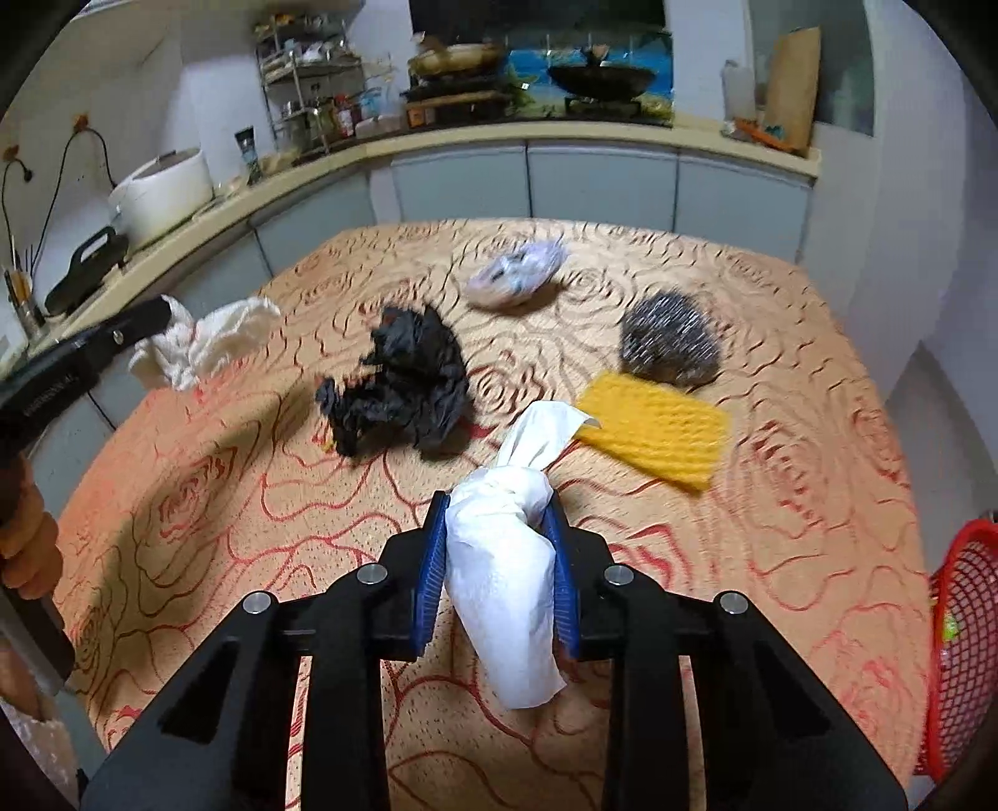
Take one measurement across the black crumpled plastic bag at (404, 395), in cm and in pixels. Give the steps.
True size ~ 5.5 cm
Edges: (361, 358), (449, 434)
Size in pixels = sqrt((449 - 361)**2 + (434 - 358)**2) = 116 px
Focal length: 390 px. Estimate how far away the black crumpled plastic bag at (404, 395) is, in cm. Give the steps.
Depth = focal length * true size / size in pixels = 390 * 5.5 / 116 = 18.5 cm
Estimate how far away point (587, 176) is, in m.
0.780
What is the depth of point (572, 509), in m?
0.167
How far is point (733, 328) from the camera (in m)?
0.249
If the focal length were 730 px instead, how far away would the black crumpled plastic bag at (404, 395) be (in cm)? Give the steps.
Depth = focal length * true size / size in pixels = 730 * 5.5 / 116 = 34.6 cm
